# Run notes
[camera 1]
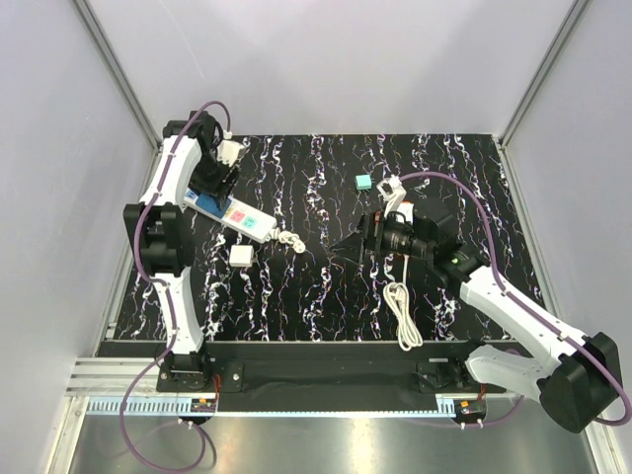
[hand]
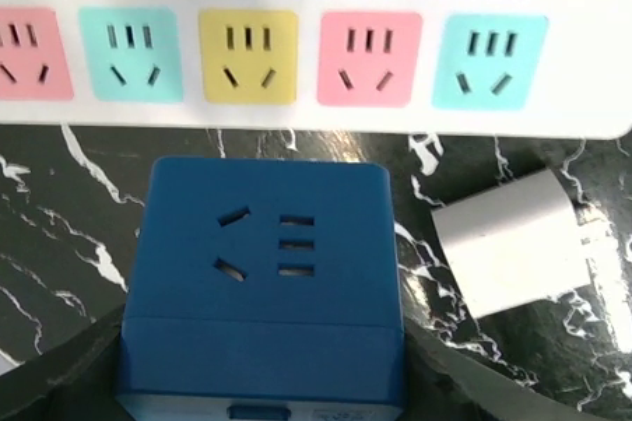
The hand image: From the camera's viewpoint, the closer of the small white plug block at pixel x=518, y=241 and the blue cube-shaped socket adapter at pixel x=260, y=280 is the blue cube-shaped socket adapter.
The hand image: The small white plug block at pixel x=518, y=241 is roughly 5.5 cm across.
